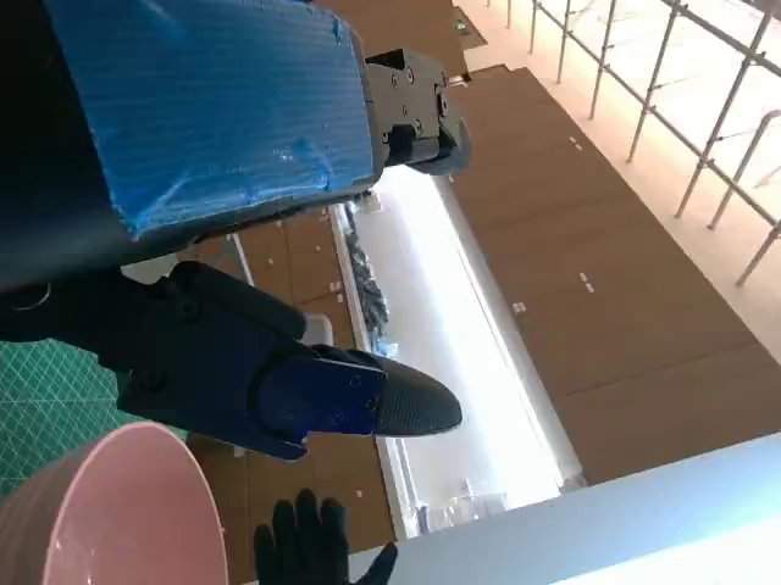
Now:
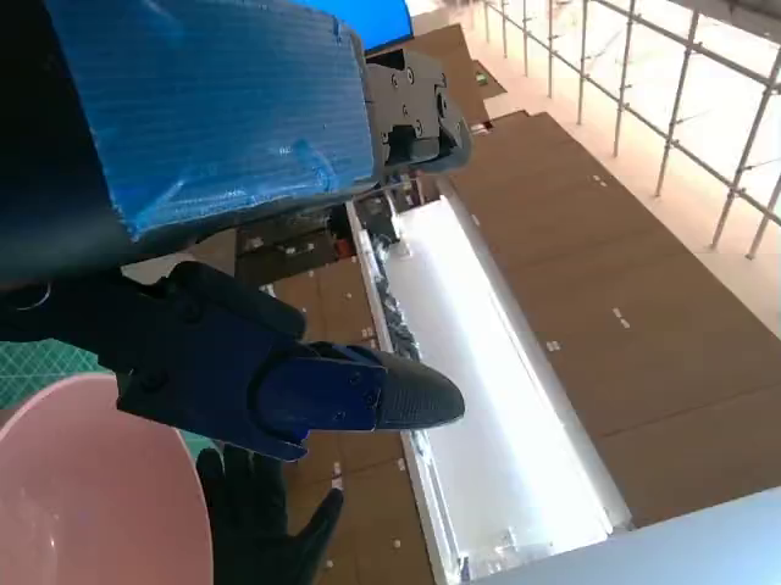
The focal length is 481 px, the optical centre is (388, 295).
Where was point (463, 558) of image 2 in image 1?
[421, 507]
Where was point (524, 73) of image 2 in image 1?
[506, 25]
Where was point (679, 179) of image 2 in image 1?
[651, 146]
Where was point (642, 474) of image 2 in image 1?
[595, 432]
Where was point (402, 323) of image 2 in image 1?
[370, 278]
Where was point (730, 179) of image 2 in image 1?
[701, 149]
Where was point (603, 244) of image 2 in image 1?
[574, 208]
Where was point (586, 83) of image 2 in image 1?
[568, 40]
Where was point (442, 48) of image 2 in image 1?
out of view
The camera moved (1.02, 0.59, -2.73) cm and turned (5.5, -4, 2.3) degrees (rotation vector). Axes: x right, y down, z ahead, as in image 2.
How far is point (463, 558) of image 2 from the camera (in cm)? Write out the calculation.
Match in image 1: (421, 507)
Lens distortion: small
Without the rotation = (421, 507) rotated by (-5.5, 4, -2.3) degrees = (467, 564)
Parallax in y = 564 - 558 = 6 px, too small to triangulate
Depth ~ 195.0 cm
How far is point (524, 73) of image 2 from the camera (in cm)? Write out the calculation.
Match in image 1: (506, 25)
Lens distortion: small
Without the rotation = (506, 25) rotated by (-5.5, 4, -2.3) degrees = (526, 74)
Parallax in x = 526 - 524 = 2 px, too small to triangulate
Depth ~ 500.9 cm
